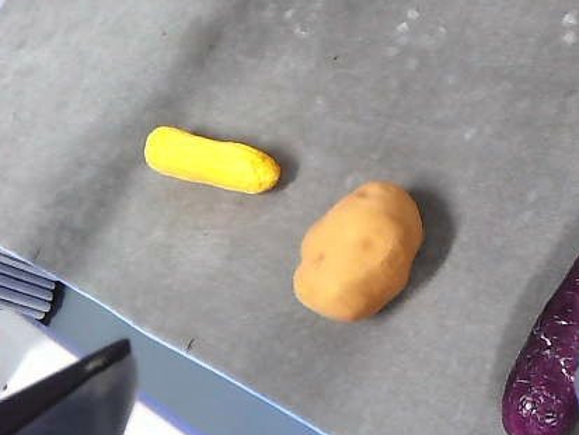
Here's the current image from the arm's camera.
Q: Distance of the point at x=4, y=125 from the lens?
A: 74.3cm.
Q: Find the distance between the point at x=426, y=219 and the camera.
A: 40.6cm.
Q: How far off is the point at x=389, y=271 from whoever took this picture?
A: 36.4cm.
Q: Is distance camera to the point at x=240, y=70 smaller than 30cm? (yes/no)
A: No.
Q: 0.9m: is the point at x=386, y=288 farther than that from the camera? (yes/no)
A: No.
